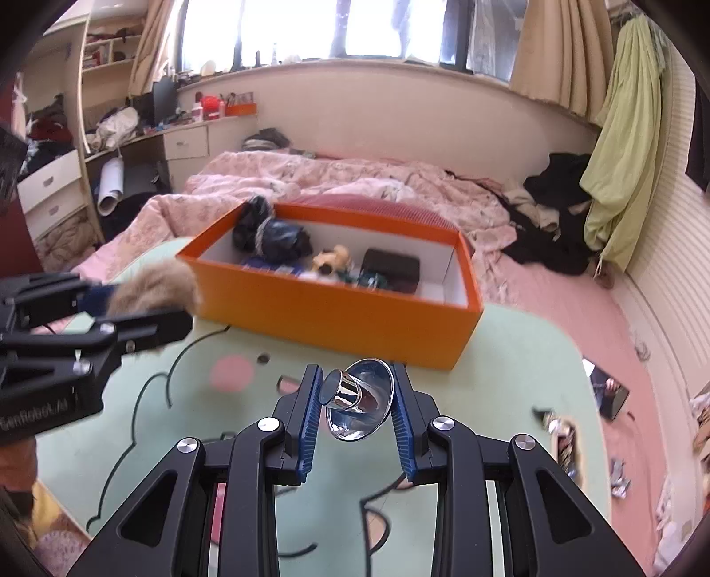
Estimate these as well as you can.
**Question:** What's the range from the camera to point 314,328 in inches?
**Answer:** Around 7.9 inches.

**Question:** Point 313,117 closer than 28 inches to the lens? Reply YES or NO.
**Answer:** NO

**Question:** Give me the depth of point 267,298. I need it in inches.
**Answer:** The depth is 7.4 inches.

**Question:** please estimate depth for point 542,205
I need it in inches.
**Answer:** Around 37.5 inches.

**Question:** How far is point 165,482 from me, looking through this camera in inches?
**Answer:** Looks like 1.9 inches.

